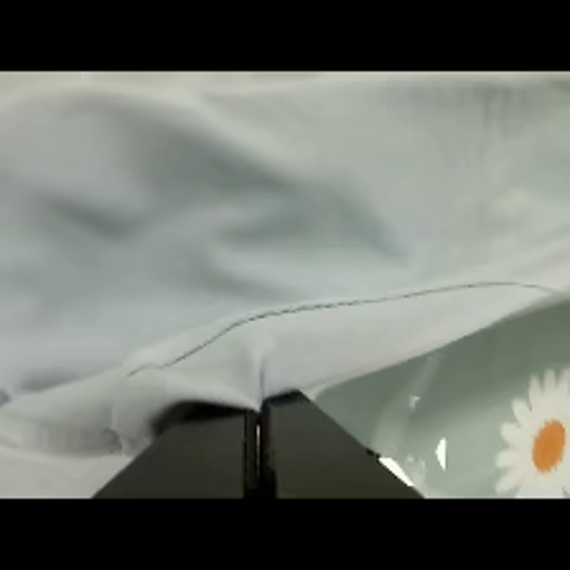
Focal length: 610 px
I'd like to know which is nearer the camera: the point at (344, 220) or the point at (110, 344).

the point at (110, 344)

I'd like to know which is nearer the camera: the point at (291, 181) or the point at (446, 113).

the point at (291, 181)

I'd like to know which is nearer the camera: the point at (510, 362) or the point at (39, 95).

the point at (39, 95)

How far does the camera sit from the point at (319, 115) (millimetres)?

321 millimeters

